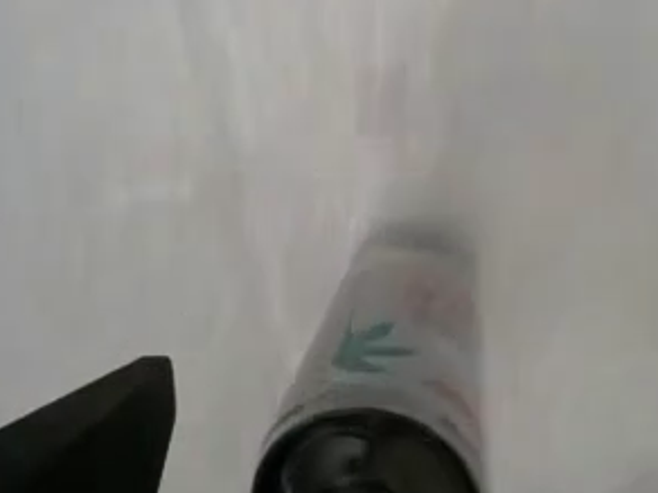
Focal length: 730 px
1. How much distance separates the camera from the upright can located at (375, 433)? Use cm. Round it. Leave out the unit.
16
2. Which has the larger distance to the camera, the spot at (341, 82) or the spot at (179, 392)?
spot at (179, 392)
3. What's the range from the camera to the spot at (228, 174)? Use cm. Round it. Leave out the unit.
31
4. Estimate depth: the spot at (233, 59). Use cm. Round it. Leave out the unit.
30
5. Who is nearer to the camera, the spot at (230, 16) or the spot at (46, 437)?
spot at (46, 437)
